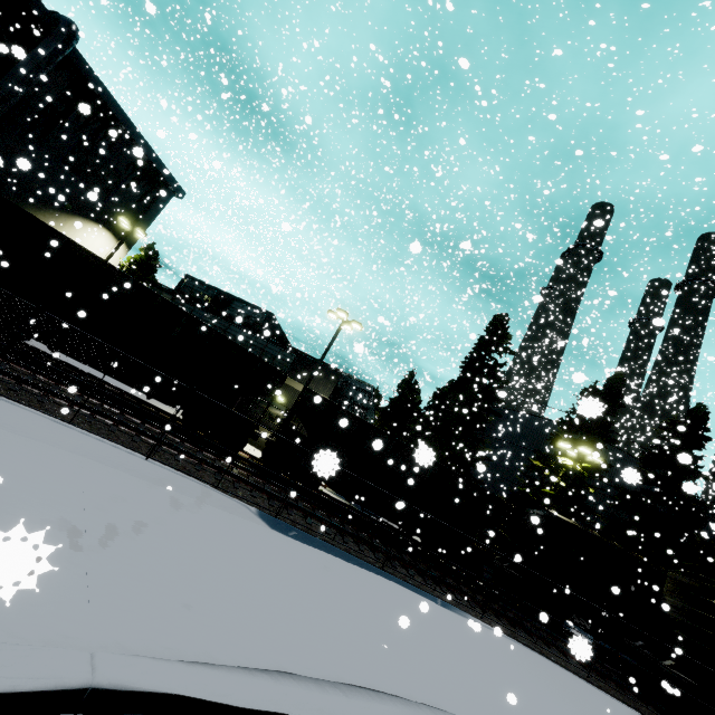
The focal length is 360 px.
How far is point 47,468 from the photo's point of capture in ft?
18.8

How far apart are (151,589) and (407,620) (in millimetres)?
4002

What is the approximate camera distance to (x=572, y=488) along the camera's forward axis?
2308 centimetres

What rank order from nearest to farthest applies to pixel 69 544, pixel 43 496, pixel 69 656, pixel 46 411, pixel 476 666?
pixel 69 656 < pixel 69 544 < pixel 43 496 < pixel 476 666 < pixel 46 411

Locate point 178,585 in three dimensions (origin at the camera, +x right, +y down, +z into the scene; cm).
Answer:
(-230, 293, 459)

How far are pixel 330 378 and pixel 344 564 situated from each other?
57.8ft

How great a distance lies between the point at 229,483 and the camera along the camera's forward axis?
11273 mm

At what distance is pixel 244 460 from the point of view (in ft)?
52.8

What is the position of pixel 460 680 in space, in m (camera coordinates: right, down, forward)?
(1.85, 5.78, 6.39)

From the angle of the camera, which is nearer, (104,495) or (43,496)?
(43,496)

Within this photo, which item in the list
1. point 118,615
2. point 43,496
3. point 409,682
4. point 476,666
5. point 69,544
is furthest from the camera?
point 476,666

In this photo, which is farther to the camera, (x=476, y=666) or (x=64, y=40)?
(x=64, y=40)

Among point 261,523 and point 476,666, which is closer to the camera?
point 476,666

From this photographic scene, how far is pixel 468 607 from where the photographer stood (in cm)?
1216

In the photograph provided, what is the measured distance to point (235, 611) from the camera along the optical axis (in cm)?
471

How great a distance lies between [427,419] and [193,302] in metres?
22.8

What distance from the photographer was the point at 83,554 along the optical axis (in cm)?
418

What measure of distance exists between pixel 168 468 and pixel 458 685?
8238 millimetres

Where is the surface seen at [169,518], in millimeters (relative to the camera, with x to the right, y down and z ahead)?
(-3342, 2866, 6348)

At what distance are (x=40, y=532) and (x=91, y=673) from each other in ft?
10.2

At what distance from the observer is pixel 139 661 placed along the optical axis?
3135mm

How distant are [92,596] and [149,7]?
7.34m

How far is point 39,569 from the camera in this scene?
0.90m
